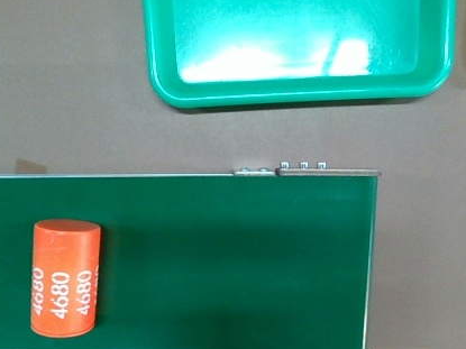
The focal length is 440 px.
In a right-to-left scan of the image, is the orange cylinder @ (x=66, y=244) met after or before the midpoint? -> After
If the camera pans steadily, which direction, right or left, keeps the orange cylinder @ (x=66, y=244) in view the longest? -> Left
